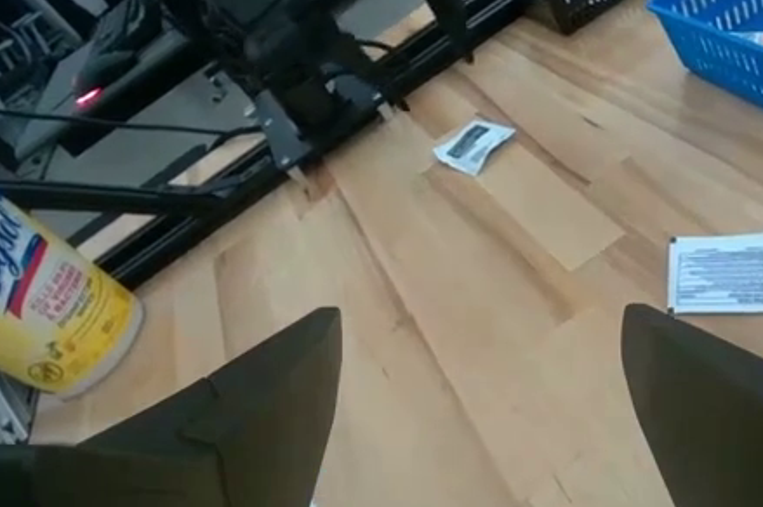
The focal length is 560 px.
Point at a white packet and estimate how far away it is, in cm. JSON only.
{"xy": [463, 151], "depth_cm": 45.4}
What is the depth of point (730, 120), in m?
0.349
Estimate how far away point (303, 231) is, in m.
0.487
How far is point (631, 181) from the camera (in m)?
0.353
